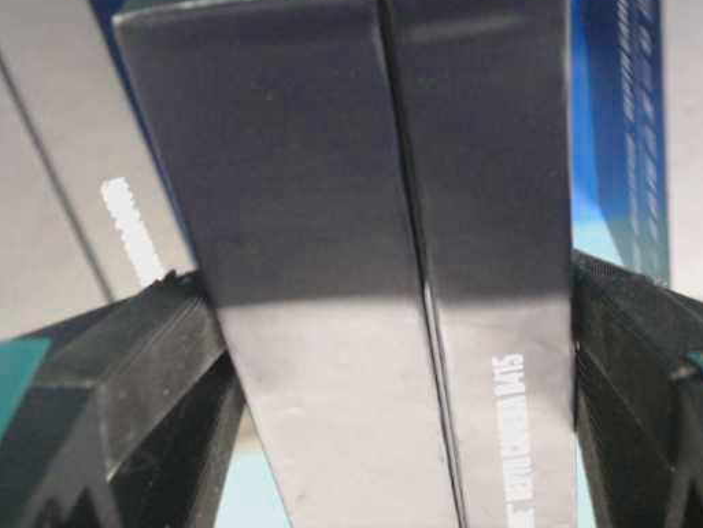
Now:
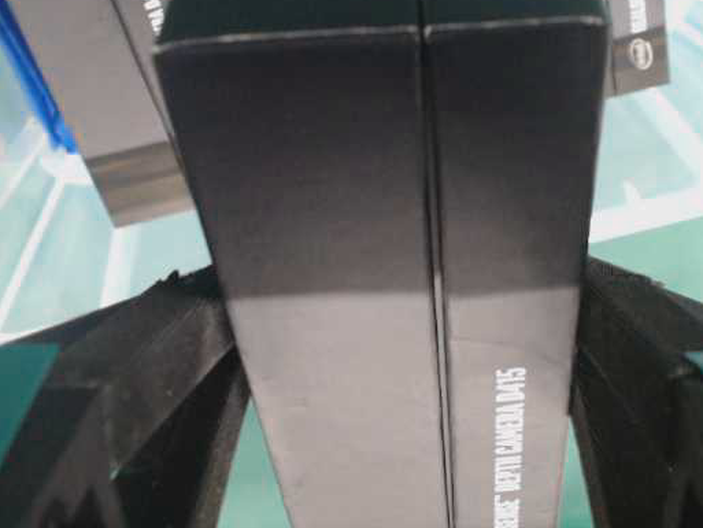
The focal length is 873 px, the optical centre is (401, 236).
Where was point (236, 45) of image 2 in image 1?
moved
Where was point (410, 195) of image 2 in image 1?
moved
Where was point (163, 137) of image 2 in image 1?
hidden
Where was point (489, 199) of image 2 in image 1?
moved
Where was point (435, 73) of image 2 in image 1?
moved
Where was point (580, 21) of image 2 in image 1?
moved
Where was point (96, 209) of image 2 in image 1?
hidden
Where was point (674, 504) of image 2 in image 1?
on the gripper
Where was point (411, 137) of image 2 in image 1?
moved
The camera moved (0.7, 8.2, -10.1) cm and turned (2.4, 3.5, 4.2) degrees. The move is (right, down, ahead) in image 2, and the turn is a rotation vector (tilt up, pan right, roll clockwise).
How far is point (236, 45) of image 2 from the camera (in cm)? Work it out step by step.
Match in image 1: it moved, so can't triangulate
Depth ≈ 9.9 cm
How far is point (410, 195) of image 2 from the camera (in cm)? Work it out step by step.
Match in image 1: it moved, so can't triangulate
Depth ≈ 11.4 cm
